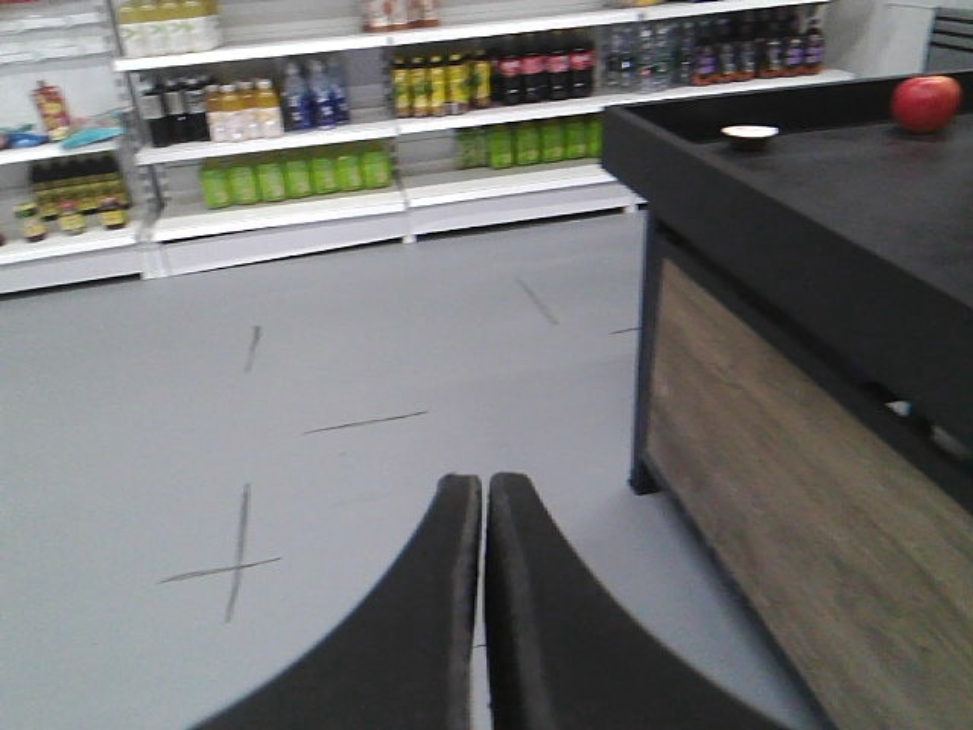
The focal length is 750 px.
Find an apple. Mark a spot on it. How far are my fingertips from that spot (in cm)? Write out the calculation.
Where the fingertips would meet: pixel (483, 529), depth: about 12.0 cm
Apple: pixel (923, 99), depth: about 119.3 cm
Ahead = object depth - fingertip depth = 119.3 - 12.0 = 107.3 cm
Right of the fingertips: about 69.5 cm
Down from the fingertips: about -41.3 cm
Straight-line distance = sqrt(ahead^2 + right^2 + down^2) = sqrt(107.3^2 + 69.5^2 + (-41.3)^2) = 134.3 cm
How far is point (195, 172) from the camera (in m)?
3.035
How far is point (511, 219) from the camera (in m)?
2.974
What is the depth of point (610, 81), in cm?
315.1
